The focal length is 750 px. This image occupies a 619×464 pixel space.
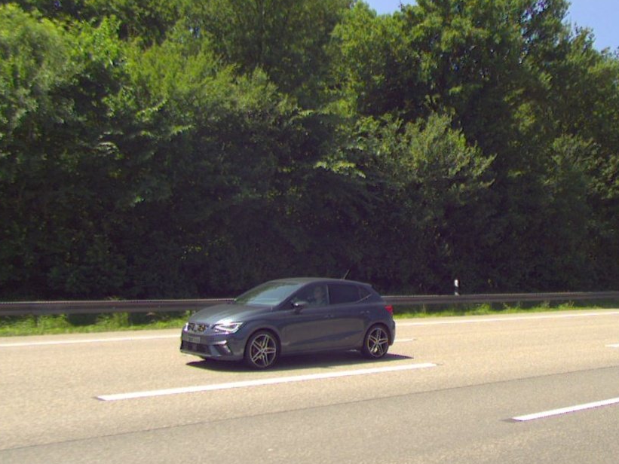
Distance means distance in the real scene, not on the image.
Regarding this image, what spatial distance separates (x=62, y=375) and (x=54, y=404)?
99.8 inches

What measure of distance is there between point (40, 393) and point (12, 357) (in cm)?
422

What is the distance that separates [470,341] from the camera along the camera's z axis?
657 inches

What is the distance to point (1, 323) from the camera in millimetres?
21382

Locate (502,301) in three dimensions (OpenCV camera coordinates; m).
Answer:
(9.43, 3.27, 36.06)

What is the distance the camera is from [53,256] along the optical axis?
967 inches

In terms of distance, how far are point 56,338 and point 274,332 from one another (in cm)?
680

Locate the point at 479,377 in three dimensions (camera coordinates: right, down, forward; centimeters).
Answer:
(249, 206, 1081)

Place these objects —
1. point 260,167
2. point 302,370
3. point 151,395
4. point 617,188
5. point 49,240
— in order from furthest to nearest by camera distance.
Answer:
point 617,188 → point 260,167 → point 49,240 → point 302,370 → point 151,395

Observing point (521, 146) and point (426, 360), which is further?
point (521, 146)

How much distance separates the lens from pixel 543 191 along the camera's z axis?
4058cm

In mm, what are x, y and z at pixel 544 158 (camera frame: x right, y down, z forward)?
(13476, -4048, 42778)

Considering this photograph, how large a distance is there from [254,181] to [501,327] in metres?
11.3

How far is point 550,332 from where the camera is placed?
63.7 ft

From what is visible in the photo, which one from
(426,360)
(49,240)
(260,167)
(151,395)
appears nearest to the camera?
(151,395)

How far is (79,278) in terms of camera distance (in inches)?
949

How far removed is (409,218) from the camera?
112ft

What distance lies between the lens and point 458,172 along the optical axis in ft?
111

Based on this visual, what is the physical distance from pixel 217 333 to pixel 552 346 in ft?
25.2

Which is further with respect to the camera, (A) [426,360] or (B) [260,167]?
(B) [260,167]

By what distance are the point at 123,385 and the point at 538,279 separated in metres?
34.6

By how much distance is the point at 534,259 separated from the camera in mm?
40793
